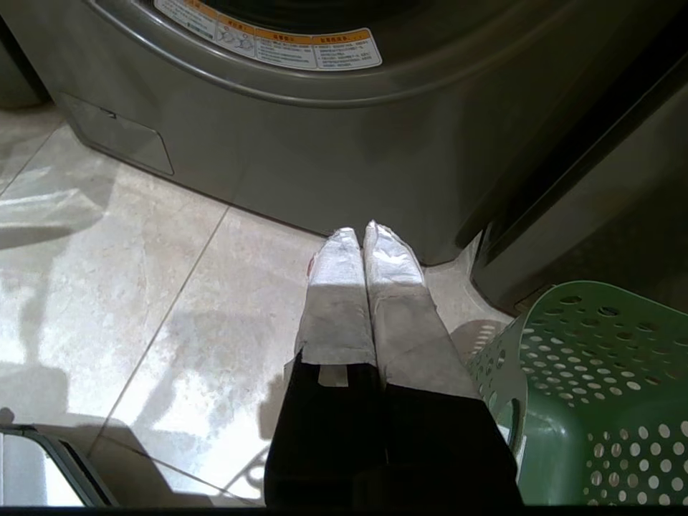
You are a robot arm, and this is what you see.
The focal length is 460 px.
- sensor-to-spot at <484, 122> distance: 45 centimetres
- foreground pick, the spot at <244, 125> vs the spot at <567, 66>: the spot at <567, 66>
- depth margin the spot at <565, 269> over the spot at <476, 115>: 17 centimetres
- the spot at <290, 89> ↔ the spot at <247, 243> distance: 32 centimetres
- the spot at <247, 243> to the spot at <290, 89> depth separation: 26 centimetres
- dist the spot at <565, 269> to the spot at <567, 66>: 31 centimetres
